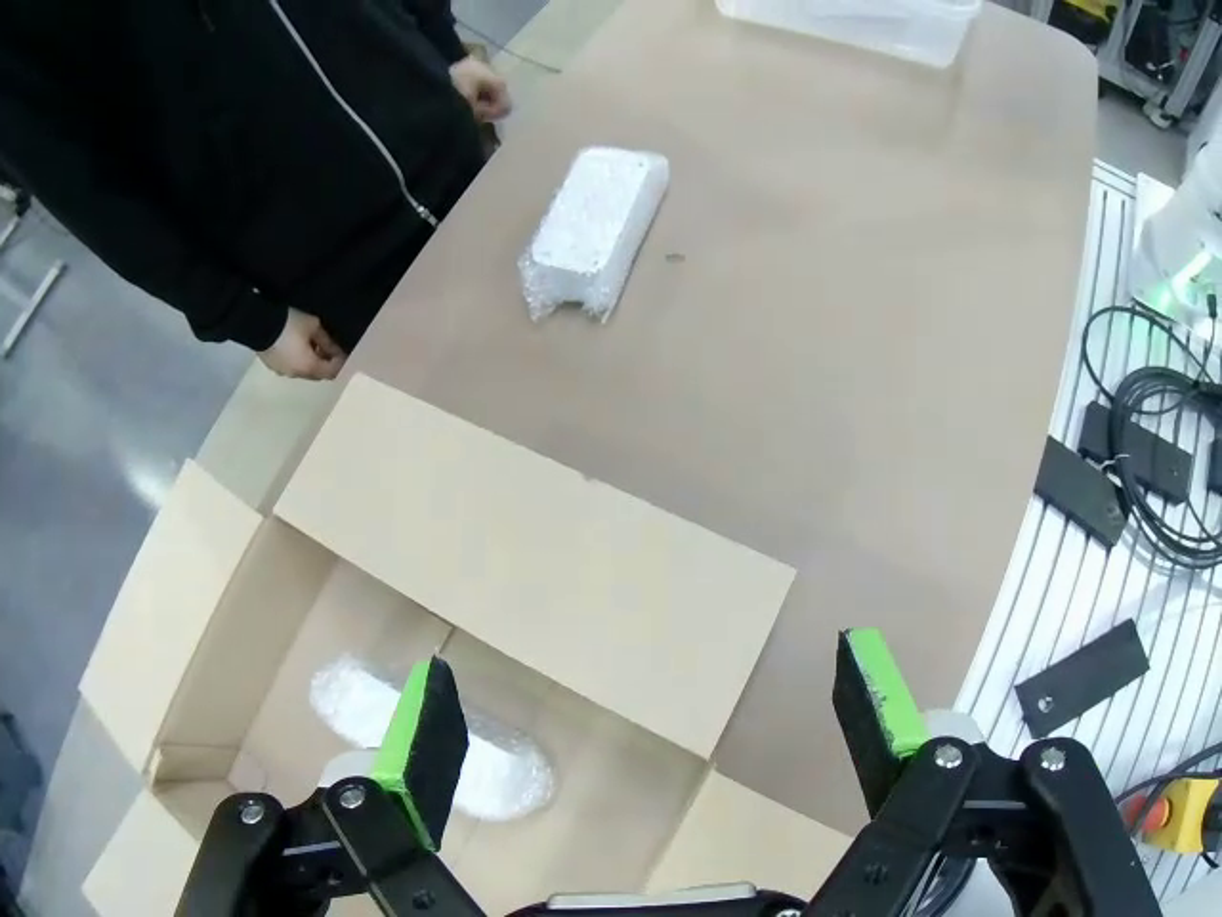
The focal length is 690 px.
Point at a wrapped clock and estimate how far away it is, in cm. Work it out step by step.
Pixel: (594, 232)
Edge pixels: (546, 214), (637, 255)
Size in pixels = sqrt((637 - 546)**2 + (255 - 214)**2) = 100 px
Real size ~ 8.7 cm
Depth = focal length * real size / size in pixels = 690 * 8.7 / 100 = 60.0 cm
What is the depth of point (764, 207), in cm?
60.0
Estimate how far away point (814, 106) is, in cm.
63.4
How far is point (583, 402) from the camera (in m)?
0.565
